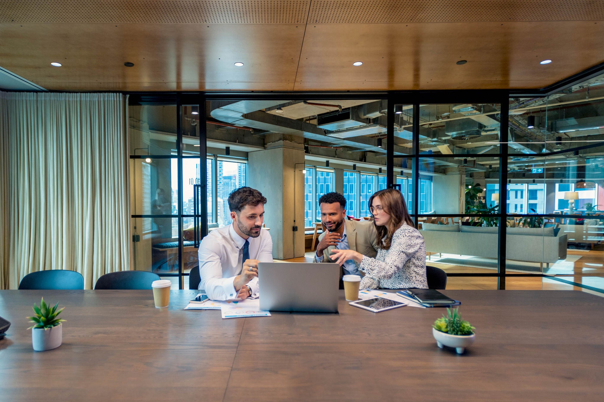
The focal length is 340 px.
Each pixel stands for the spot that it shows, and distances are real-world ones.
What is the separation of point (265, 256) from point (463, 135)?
9.16 ft

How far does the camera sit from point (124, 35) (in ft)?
7.97

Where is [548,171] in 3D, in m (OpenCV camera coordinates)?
(2.68, -0.32, 3.68)

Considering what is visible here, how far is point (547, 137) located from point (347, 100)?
224 cm

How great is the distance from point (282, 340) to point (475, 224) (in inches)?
129

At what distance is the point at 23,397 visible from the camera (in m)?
0.96

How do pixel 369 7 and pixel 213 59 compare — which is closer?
pixel 369 7

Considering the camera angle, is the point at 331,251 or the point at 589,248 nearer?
the point at 331,251

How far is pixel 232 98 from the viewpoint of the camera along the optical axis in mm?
3826

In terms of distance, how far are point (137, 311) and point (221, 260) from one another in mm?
645

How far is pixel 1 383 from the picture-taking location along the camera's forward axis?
1.03m

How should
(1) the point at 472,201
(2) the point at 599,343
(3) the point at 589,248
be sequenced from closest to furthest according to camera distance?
(2) the point at 599,343
(3) the point at 589,248
(1) the point at 472,201

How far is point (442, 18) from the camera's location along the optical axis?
2.22m

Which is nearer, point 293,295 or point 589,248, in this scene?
point 293,295

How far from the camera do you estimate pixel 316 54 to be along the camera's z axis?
275 cm

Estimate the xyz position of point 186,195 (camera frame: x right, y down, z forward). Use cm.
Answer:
(-134, -7, 391)

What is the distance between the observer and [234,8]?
2102 mm

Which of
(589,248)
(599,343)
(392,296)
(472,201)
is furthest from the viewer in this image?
(472,201)

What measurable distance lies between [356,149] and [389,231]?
790 cm

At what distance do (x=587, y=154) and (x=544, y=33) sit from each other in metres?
1.50

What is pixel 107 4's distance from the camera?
2.04 meters

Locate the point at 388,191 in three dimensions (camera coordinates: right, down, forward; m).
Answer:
(0.61, -0.07, 2.38)

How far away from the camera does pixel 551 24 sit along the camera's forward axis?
89.7 inches
